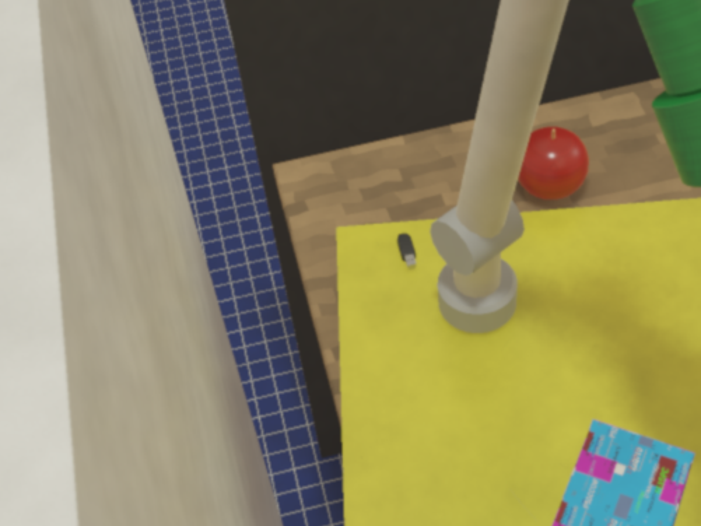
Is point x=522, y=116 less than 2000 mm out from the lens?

Yes

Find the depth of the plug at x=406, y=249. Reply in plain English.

1022 mm or so.

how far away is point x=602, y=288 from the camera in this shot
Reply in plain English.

About 986 mm.

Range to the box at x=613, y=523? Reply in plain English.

The depth is 652 mm.

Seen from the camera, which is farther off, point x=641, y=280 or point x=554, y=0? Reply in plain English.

Probably point x=641, y=280.

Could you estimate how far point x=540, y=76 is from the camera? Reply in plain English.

726 mm, roughly.

